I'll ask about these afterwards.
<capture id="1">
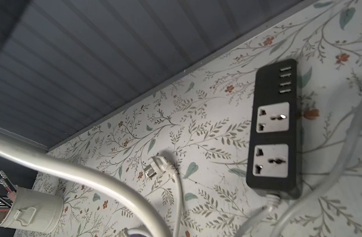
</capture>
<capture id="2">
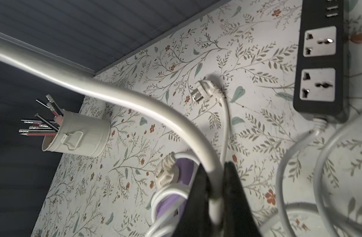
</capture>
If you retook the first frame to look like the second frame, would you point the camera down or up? down
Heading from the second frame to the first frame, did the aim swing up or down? up
